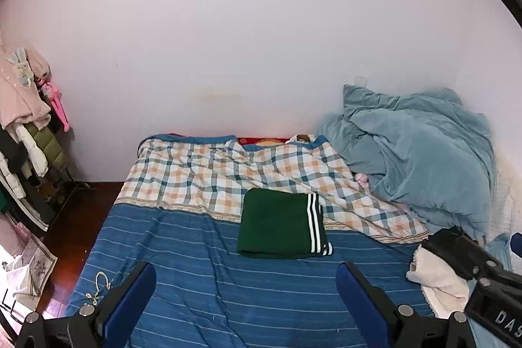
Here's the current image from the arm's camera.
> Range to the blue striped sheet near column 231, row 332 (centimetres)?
54.6
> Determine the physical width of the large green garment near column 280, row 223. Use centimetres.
27.8
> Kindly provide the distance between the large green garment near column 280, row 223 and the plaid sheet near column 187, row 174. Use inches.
19.5
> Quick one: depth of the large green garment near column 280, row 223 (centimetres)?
73.8
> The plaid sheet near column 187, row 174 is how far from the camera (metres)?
0.998
